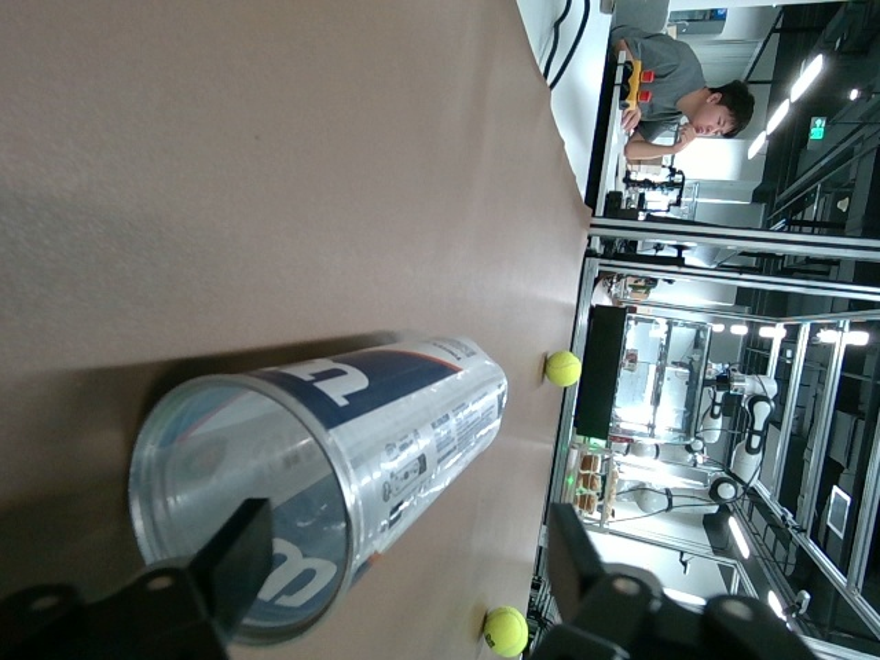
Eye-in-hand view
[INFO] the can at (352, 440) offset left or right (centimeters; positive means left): 1.6
